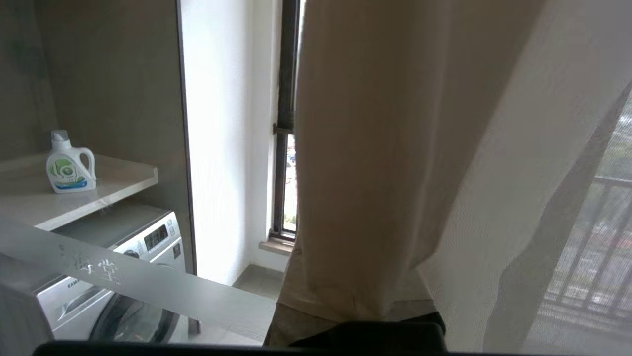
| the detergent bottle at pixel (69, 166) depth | 1.18 m |
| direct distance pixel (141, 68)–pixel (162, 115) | 0.19 m |
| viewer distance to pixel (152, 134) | 1.29 m |
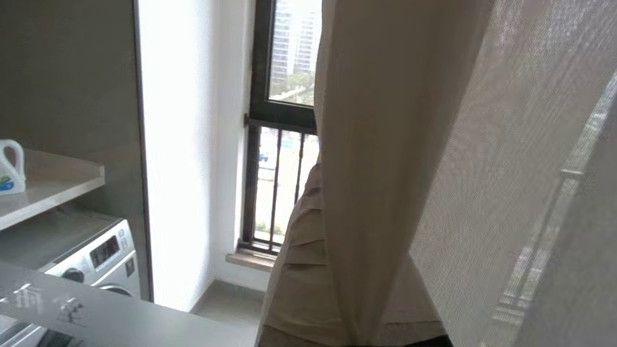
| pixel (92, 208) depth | 1.27 m |
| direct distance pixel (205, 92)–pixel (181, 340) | 1.39 m |
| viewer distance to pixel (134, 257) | 1.26 m |
